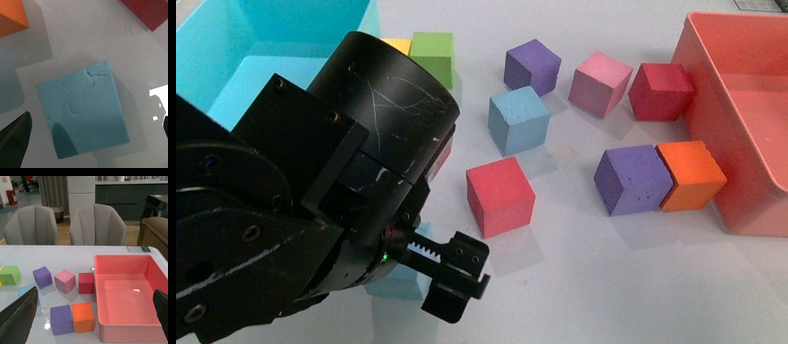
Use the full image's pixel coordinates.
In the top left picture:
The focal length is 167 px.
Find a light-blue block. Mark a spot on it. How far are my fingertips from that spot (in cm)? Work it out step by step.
Where the fingertips would meet: pixel (95, 118), depth ≈ 10.2 cm
Light-blue block: pixel (82, 106), depth ≈ 12.3 cm
Ahead = object depth − fingertip depth = 12.3 − 10.2 = 2.1 cm
Right of the fingertips ≈ -0.8 cm
Down from the fingertips ≈ -0.5 cm
Distance = √(ahead² + right² + down²) = √(2.1² + (-0.8)² + (-0.5)²) = 2.3 cm
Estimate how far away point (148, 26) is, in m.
0.17
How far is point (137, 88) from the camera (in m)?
0.18
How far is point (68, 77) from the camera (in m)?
0.12
